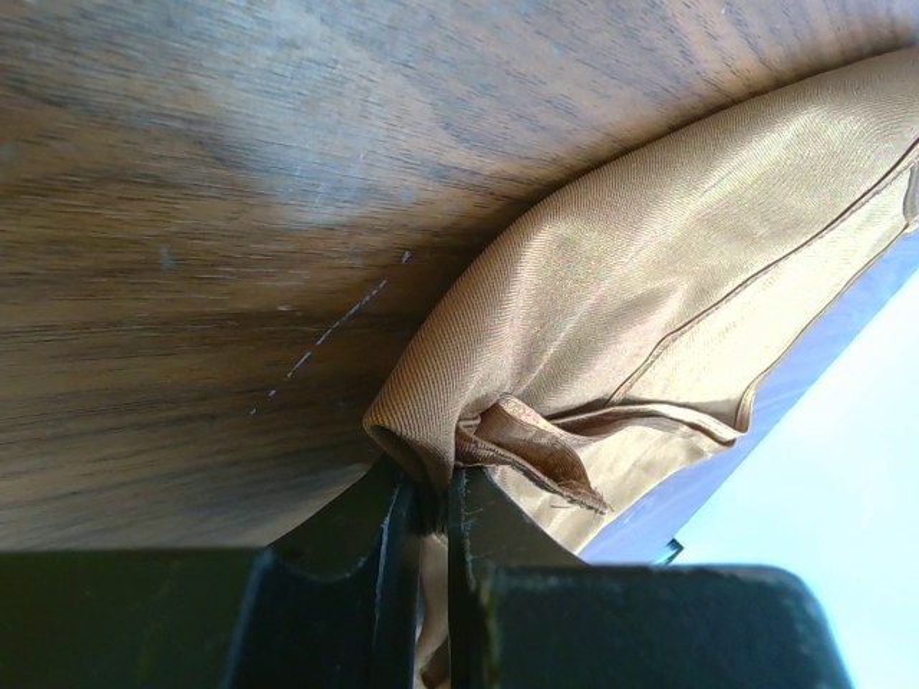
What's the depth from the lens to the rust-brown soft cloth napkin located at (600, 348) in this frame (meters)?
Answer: 0.180 m
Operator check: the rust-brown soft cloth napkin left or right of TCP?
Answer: right
